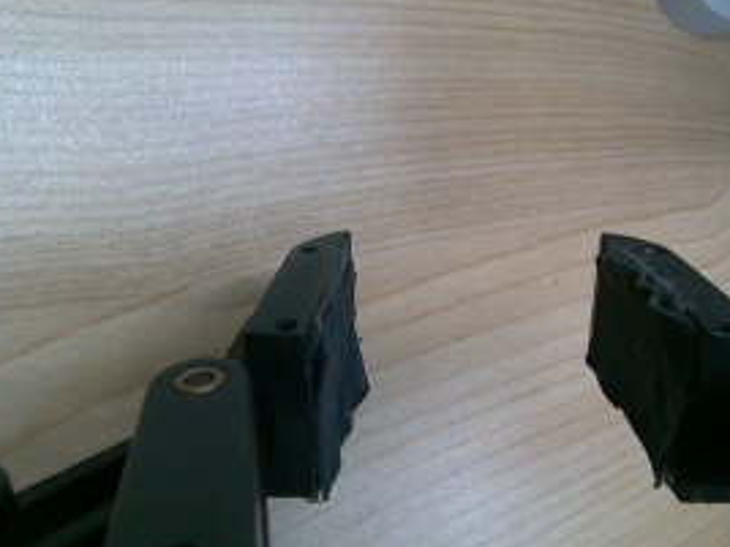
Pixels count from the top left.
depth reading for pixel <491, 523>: 14 cm
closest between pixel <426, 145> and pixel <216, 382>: Pixel <216, 382>
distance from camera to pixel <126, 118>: 11 cm
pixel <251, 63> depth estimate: 12 cm
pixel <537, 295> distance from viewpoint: 15 cm
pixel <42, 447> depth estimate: 11 cm
